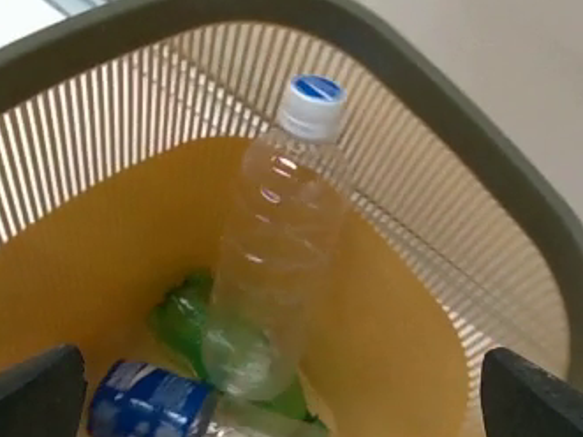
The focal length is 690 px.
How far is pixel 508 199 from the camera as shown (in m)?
0.317

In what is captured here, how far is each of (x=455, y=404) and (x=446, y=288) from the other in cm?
6.4

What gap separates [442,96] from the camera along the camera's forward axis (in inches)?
12.56

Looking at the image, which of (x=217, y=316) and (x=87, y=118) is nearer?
(x=87, y=118)

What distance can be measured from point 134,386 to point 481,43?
32.7 centimetres

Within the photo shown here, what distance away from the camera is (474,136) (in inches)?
12.46

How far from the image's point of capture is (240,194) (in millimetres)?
435

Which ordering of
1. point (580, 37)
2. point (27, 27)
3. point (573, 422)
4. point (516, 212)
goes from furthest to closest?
point (27, 27) → point (580, 37) → point (516, 212) → point (573, 422)

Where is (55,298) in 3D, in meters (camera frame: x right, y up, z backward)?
(-0.135, -0.046, -0.395)

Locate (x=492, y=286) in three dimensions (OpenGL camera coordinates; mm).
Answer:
(101, -34, -343)

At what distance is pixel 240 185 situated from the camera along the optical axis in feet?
1.410

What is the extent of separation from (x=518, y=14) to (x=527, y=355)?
0.236m

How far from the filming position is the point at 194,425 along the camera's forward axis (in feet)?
1.434

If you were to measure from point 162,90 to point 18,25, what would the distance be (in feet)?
1.292

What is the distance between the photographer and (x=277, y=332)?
0.463 m

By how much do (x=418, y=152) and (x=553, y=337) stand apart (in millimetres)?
110

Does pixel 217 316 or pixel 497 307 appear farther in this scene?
pixel 217 316

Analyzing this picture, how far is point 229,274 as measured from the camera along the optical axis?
0.459m

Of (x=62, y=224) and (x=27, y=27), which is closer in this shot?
(x=62, y=224)

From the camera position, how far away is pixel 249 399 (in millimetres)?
478

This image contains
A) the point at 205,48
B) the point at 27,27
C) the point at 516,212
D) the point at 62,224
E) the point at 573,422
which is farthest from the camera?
the point at 27,27

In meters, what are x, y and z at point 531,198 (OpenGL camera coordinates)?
(0.107, 0.009, -0.307)

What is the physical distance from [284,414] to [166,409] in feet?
0.289
